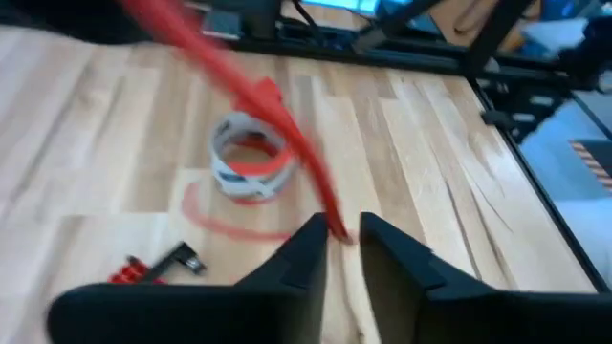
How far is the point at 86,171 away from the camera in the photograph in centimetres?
30.3

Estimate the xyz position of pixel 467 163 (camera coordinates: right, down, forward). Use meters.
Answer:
(0.212, -0.015, 0.413)

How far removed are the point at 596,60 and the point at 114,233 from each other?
2.591 ft

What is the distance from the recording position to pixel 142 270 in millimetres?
246

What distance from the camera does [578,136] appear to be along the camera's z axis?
184.9 centimetres

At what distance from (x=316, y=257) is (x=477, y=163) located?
0.42 metres

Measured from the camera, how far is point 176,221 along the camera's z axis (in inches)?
11.45

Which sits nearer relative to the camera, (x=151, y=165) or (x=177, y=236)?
(x=177, y=236)

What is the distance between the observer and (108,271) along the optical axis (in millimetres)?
253

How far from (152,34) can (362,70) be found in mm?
317

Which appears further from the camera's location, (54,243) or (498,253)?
(498,253)

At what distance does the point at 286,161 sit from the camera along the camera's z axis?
286mm

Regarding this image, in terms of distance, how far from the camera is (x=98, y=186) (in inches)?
11.65

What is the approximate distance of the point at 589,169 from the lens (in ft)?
5.46

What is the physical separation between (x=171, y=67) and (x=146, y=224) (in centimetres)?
23.5

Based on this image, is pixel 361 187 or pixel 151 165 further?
pixel 361 187

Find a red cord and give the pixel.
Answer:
(251, 100)

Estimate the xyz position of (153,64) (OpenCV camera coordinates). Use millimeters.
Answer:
(-209, -149, 413)
